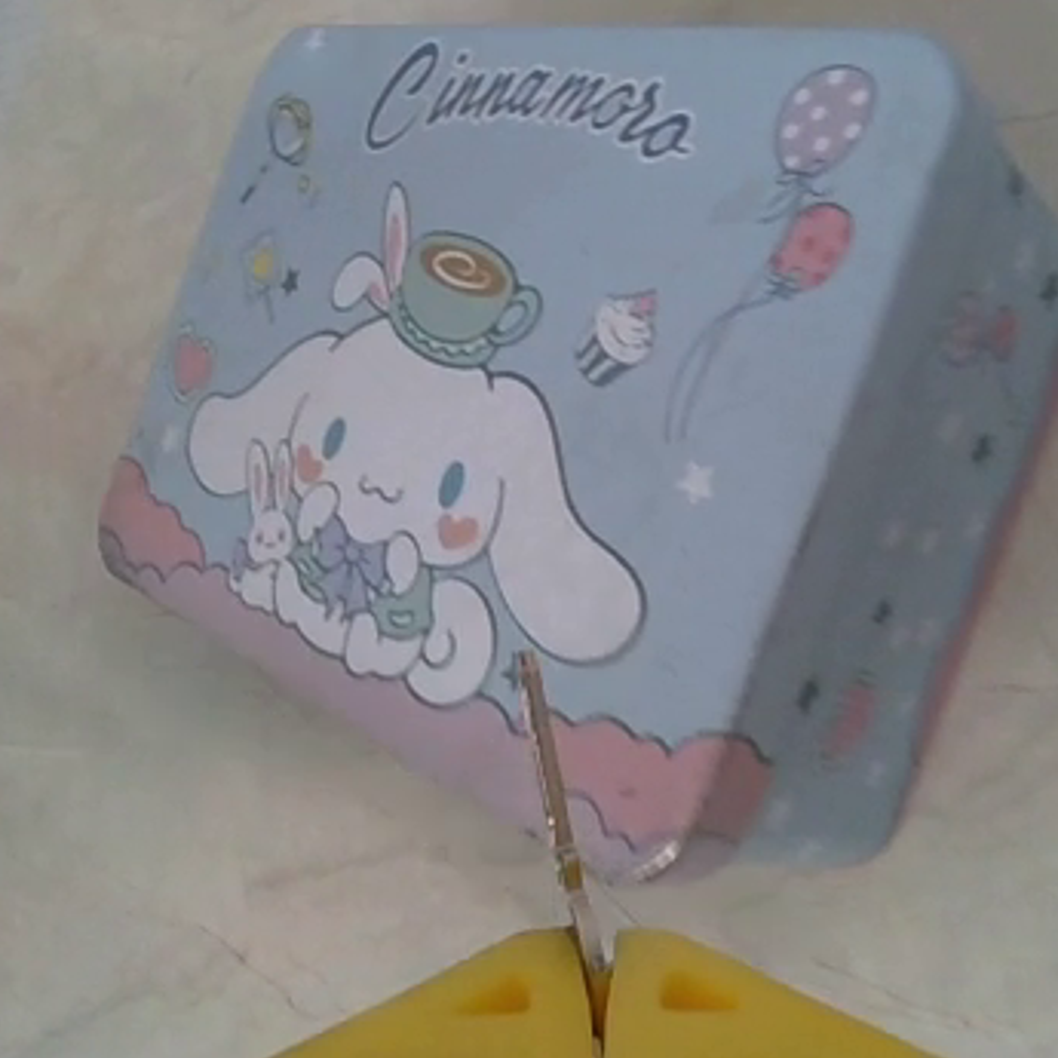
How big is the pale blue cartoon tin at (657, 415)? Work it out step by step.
Physical size ~ 18.2 cm
Edge pixels: (199, 242), (999, 545)
Size in pixels = sqrt((999 - 199)**2 + (545 - 242)**2) = 855 px
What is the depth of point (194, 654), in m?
0.37
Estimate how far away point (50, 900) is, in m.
0.39
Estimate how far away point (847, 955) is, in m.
0.22
